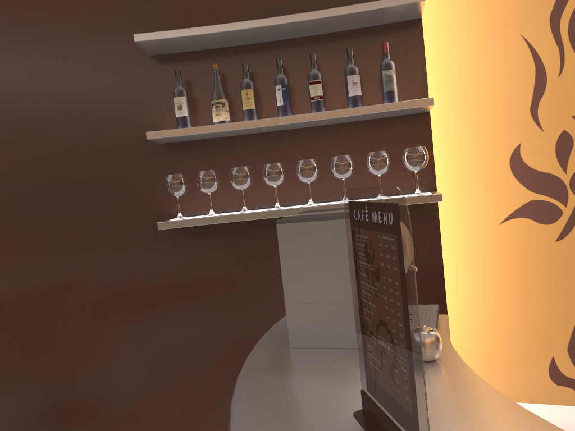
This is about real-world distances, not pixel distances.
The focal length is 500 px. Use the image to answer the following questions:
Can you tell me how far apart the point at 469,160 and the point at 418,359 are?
2660 millimetres

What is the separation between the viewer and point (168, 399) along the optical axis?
263 centimetres

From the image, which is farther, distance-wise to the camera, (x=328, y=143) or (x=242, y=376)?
(x=328, y=143)

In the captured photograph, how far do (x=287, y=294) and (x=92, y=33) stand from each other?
191 centimetres

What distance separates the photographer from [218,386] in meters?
2.64

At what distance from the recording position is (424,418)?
2.20 ft

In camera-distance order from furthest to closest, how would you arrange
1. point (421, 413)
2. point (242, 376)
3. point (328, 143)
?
1. point (328, 143)
2. point (242, 376)
3. point (421, 413)

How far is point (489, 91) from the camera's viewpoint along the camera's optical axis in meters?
3.01

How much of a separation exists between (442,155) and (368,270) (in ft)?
8.29

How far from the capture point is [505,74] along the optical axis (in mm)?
2968

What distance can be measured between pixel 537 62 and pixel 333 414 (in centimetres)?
272

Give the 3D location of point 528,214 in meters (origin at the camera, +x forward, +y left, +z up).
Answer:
(3.00, -1.45, 0.01)

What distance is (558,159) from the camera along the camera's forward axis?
9.54ft

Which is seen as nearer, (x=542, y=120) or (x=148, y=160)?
(x=148, y=160)

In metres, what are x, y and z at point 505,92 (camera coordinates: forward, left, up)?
(2.98, -1.30, 0.73)

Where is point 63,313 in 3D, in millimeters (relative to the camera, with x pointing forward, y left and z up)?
(2559, 1153, -504)

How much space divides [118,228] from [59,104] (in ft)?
2.26

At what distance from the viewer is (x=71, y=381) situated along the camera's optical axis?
2.58 meters

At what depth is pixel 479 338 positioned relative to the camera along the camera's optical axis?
3.18m

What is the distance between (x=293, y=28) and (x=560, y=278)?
6.98 ft

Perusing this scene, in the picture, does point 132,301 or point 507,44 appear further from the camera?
point 507,44

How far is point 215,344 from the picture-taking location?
2622 mm

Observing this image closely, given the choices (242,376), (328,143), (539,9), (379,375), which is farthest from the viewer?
(539,9)
